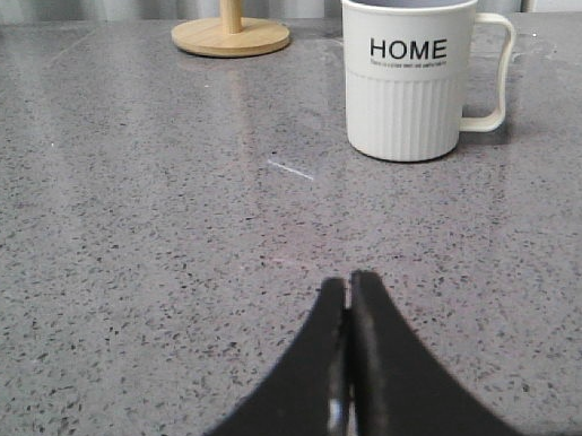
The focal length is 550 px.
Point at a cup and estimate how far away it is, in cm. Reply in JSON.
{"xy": [408, 33], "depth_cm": 29.8}
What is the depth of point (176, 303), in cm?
22.9
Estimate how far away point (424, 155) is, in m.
0.340
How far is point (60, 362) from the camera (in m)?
0.202
